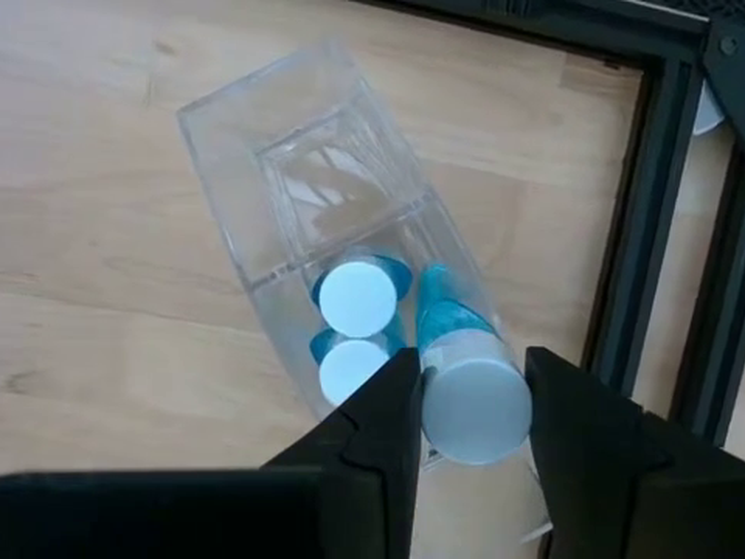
### To switch this shot from landscape to portrait, suppose you rotate it a quarter turn to the right, clockwise. Would the black frame rail at [739, 44] then sit below or above the white cap at [356, 300]?
(1) below
(2) above
(1) below

### Once the picture is given a quarter turn to the right, is the white cap at [356, 300] positioned higher or lower than the black frame rail at [739, 44]?
(1) lower
(2) higher
(2) higher

### If the black frame rail at [739, 44] were picked up and set down right beside the white cap at [356, 300], would it have moved mostly away from the camera or toward the camera?
(1) toward the camera
(2) away from the camera
(1) toward the camera

### A robot must reject the incorrect claim about distance to the camera. Which does it reject: the white cap at [356, 300] is nearer or the black frame rail at [739, 44] is nearer?
(1) the black frame rail is nearer
(2) the white cap is nearer
(1) the black frame rail is nearer

